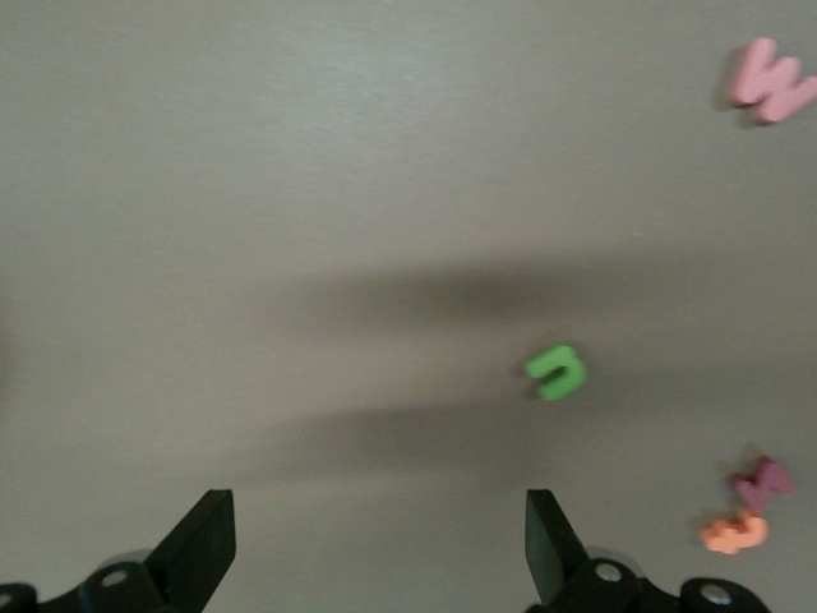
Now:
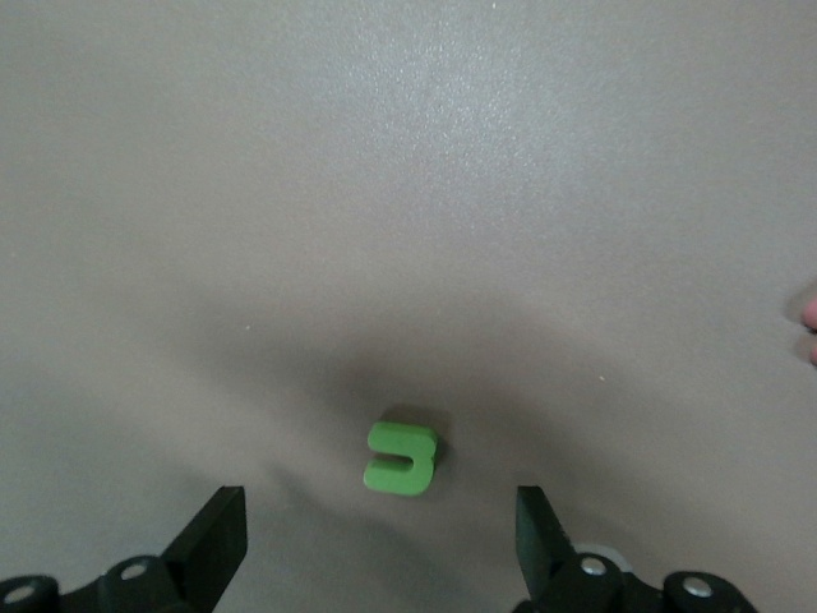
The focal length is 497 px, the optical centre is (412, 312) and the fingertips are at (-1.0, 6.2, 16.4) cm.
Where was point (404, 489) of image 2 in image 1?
[572, 387]
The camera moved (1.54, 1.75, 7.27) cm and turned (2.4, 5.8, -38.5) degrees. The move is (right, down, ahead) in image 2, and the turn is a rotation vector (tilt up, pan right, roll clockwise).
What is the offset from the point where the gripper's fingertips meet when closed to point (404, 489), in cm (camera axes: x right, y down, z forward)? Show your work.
Match in image 1: (572, 387)
Lens distortion: small
Corrected for the turn = (572, 387) rotated by (-2.4, -5.8, 38.5) degrees = (437, 472)
Disparity in x = 437 - 404 = 33 px
Pixels from centre = 437 - 412 = 25 px
Depth = (focal length * move right - pixels from centre * move ahead) / disparity = (497 * 1.54 - 25 * 7.27) / 33 = (765.38 - 181.75) / 33 = 583.63 / 33 = 17.7 cm
Right of the camera = (x - centre x) * depth / focal length = (404 - 412) * 17.7 / 497 = -0.3 cm
Down from the camera = (y - centre y) * depth / focal length = (489 - 312) * 17.7 / 497 = 6.3 cm
From the fingertips = (right, down, depth) - fingertips = (-0.3, 6.3, 17.7) - (-1.0, 6.2, 16.4) = (0.7, 0.1, 1.3) cm
Between the fingers? maybe
